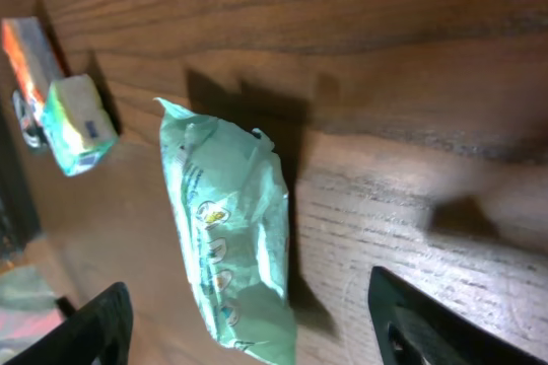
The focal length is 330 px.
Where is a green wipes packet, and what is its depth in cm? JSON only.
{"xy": [226, 189], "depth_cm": 11.4}
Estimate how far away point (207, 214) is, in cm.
11.6
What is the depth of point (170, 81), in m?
0.169
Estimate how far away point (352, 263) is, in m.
0.125
